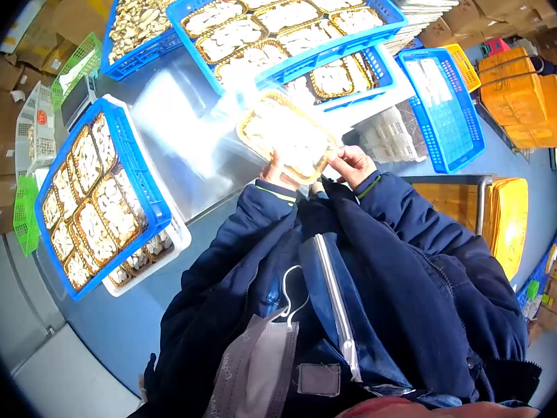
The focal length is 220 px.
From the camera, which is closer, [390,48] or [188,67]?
[188,67]

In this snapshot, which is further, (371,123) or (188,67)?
(371,123)

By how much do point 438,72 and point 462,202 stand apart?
685mm

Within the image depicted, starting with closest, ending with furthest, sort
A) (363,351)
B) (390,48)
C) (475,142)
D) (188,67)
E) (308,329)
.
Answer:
(363,351)
(308,329)
(188,67)
(475,142)
(390,48)

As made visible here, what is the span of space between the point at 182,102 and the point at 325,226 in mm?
542

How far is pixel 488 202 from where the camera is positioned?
0.554 metres

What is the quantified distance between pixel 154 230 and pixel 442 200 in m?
1.211

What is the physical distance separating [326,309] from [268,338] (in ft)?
0.185

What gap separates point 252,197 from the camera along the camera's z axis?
388 millimetres

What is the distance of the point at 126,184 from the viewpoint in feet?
1.484

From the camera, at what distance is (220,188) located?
0.609 metres

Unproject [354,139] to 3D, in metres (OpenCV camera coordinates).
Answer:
(0.520, -0.474, 1.346)

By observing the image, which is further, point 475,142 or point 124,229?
point 475,142

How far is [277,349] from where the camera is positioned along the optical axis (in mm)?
148

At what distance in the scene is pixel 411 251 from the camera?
8.16 inches

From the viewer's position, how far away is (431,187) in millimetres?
917

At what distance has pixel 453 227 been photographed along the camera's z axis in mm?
274

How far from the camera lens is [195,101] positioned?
1.773ft

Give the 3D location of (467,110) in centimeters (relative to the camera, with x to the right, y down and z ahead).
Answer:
(101.1, -52.4, 71.3)

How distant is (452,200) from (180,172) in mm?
1178

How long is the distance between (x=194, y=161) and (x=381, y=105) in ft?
1.999

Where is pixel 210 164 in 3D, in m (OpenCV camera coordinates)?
(-0.197, -0.127, 0.585)

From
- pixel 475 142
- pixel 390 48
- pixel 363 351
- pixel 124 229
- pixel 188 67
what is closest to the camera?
pixel 363 351
